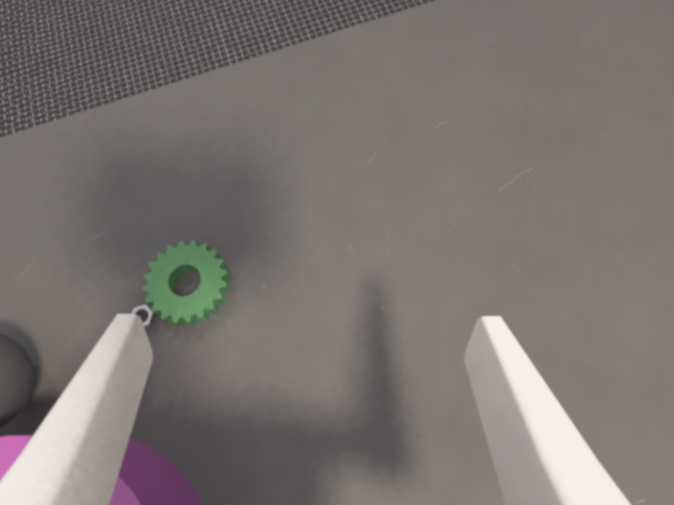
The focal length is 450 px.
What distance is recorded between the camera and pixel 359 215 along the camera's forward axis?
222 mm

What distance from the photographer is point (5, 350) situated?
0.565 feet

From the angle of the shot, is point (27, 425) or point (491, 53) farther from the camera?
point (491, 53)

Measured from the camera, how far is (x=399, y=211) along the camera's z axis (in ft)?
0.728

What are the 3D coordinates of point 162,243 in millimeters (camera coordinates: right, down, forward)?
(-87, -4, 219)

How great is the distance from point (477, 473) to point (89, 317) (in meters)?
0.183

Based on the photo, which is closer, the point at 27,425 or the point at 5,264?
the point at 27,425

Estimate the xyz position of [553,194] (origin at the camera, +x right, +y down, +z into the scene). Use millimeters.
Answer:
(103, -28, 223)

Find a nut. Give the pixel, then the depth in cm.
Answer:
[150, 318], 20.0 cm

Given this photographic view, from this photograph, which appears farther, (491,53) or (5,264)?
(491,53)

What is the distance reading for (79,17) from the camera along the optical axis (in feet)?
3.688

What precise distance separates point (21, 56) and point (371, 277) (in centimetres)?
128.7

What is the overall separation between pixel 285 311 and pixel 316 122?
0.342 feet

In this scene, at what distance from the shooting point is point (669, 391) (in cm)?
19.0

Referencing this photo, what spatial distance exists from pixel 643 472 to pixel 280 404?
0.143m

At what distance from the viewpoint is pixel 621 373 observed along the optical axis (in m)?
0.193

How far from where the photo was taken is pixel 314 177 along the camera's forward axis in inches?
9.05

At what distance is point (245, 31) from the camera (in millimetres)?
1088

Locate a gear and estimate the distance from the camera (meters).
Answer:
(174, 270), 0.205 meters
